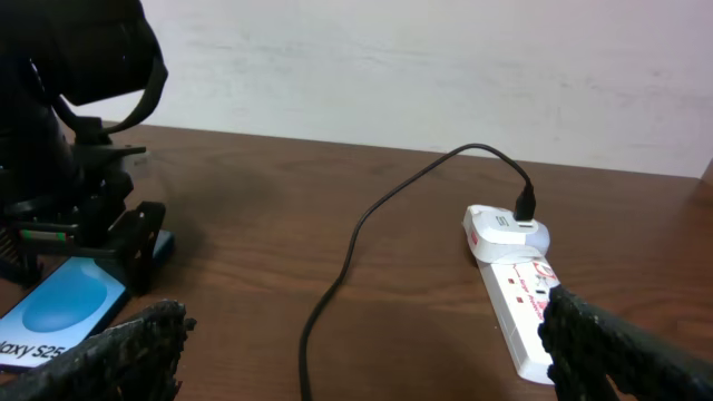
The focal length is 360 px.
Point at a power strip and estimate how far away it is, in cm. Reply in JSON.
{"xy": [508, 243], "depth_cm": 33.9}
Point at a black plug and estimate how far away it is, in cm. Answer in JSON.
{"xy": [526, 202], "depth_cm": 36.3}
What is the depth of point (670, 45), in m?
0.525
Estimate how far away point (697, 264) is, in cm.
39.4
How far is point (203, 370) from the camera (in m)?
0.254
